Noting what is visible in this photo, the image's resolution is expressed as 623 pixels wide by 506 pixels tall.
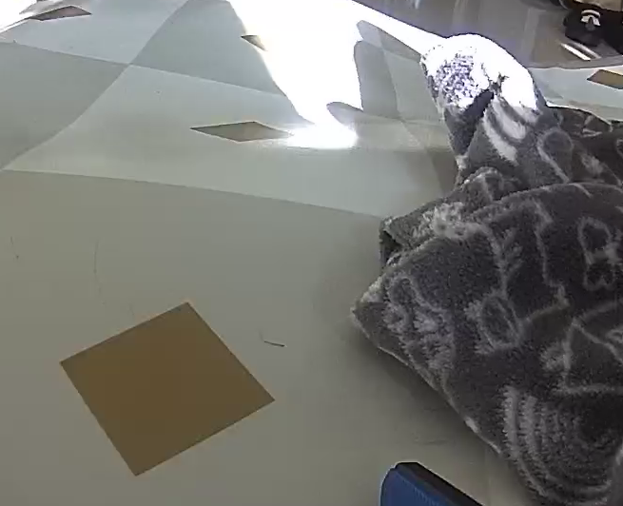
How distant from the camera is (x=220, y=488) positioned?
5.07 inches

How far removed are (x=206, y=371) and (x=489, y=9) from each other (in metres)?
2.13

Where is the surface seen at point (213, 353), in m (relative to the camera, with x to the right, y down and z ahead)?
(-0.022, 0.022, 0.157)

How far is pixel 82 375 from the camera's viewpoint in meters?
0.15

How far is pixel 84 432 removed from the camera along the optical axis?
134 millimetres

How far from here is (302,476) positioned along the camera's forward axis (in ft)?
0.44

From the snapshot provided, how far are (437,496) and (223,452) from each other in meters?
0.05

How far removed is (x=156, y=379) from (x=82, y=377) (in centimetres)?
1.6

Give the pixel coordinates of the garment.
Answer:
(617, 310)

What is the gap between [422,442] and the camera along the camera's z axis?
144mm

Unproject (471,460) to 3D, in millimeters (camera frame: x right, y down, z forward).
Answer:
(35, 43, 144)

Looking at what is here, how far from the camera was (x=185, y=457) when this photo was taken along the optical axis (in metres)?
0.13

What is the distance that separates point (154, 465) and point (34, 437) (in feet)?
0.08

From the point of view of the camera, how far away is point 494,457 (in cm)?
14.5

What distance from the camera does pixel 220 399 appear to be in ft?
0.48
